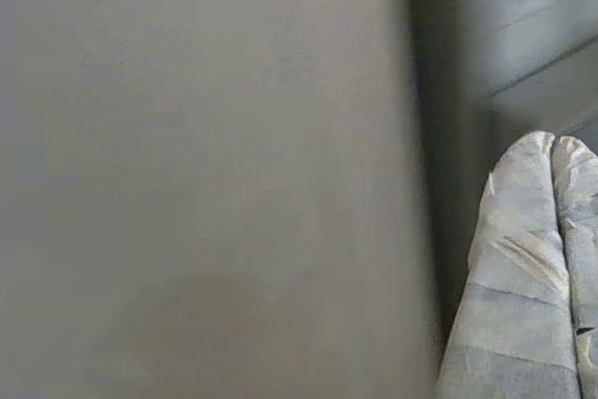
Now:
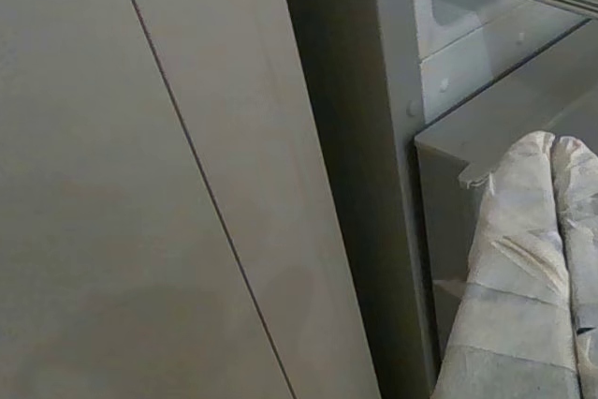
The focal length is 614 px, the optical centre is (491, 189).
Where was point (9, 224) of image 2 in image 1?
[149, 142]
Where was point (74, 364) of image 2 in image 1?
[184, 275]
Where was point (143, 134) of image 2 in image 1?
[257, 77]
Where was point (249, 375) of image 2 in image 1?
[321, 312]
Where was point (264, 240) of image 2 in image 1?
[345, 187]
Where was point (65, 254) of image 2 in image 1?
[187, 175]
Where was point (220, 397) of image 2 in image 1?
[295, 328]
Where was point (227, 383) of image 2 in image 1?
[303, 316]
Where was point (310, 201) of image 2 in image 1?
[386, 156]
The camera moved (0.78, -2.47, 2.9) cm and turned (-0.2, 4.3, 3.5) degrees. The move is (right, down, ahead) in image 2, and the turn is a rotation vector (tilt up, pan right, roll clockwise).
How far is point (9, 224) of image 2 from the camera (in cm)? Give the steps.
Match in image 1: (149, 142)
Lens distortion: small
Corrected for the turn = (149, 142) rotated by (0.2, -4.3, -3.5) degrees = (83, 161)
Parallax in x = 83 - 9 = 74 px
Pixels from centre = 83 - 491 = -408 px
Depth = (focal length * move right - pixels from centre * move ahead) / parallax = (614 * 0.78 - (-408) * 2.9) / 74 = (478.92 - (-1183.2)) / 74 = 1662.12 / 74 = 22.5 cm
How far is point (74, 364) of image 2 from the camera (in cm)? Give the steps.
Match in image 1: (184, 275)
Lens distortion: small
Corrected for the turn = (184, 275) rotated by (0.2, -4.3, -3.5) degrees = (130, 297)
Parallax in y = 297 - 364 = -67 px
Pixels from centre = 297 - 189 = 108 px
Depth = (focal length * move down - pixels from centre * move ahead) / parallax = (614 * (-2.47) - 108 * 2.9) / (-67) = (-1516.58 - 313.2) / (-67) = -1829.78 / (-67) = 27.3 cm
